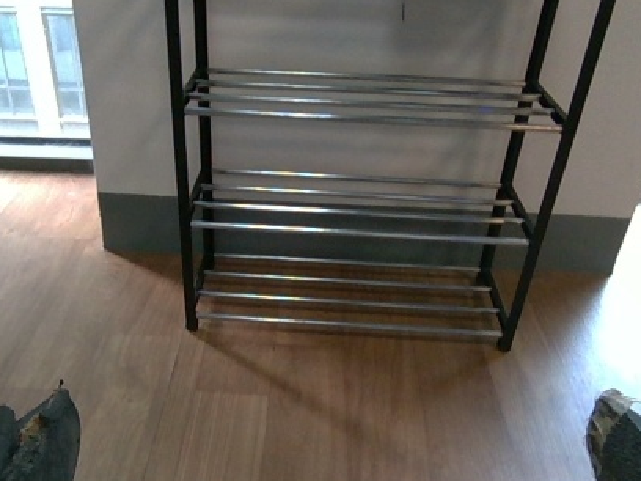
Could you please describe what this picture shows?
An empty rack with a black frame and silver metal bars stands on a wood-look floor against a pale wall with a dark lower band, with part of a window at the left and gripper tips at the lower corners.
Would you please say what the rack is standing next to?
The rack is standing next to a wall.
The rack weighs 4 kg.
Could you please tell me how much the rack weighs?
The rack weighs 4 kg.
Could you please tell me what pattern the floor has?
Wood-grain planks
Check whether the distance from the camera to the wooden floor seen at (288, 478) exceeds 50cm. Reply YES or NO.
YES.
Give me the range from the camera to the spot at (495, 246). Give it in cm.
The camera sees the spot at (495, 246) at a depth of 109cm.
